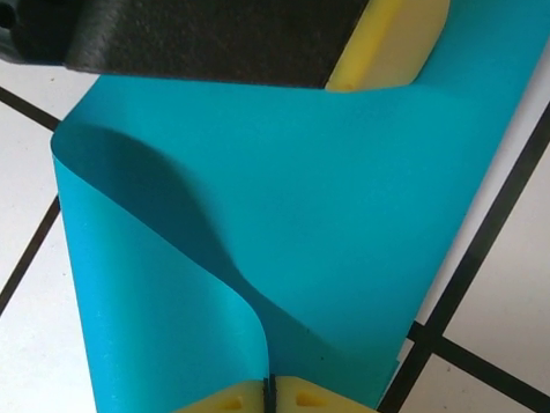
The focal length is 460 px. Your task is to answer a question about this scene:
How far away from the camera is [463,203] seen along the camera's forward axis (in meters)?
0.098

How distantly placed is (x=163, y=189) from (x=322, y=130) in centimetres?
4.1

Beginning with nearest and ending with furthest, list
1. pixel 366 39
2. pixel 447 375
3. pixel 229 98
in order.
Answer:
pixel 366 39
pixel 447 375
pixel 229 98

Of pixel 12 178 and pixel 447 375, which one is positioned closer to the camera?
pixel 447 375

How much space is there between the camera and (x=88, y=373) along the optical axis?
0.365 ft

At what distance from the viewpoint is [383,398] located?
0.094m

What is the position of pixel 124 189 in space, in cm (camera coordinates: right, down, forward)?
(-3.8, -0.4, 11.5)

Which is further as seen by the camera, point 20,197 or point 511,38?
point 20,197

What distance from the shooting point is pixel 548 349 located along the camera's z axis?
8.8 centimetres

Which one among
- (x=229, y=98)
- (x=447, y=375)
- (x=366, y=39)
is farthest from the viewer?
(x=229, y=98)

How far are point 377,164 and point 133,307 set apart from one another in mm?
65

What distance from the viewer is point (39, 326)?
0.118 m

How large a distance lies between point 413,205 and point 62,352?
9.4cm

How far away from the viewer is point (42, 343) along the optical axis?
0.116 metres

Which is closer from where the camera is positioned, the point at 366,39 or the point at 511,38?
the point at 366,39

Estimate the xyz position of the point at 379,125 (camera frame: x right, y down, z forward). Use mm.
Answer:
(23, -18, 102)

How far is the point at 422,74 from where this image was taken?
10.2 centimetres

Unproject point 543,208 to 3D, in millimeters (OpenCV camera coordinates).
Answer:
(55, 1, 94)

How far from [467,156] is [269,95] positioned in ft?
0.154

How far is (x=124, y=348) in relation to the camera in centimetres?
10.4

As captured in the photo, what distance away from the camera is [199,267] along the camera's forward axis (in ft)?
0.346

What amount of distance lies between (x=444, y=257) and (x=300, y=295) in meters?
0.031

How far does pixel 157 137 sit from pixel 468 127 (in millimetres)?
73
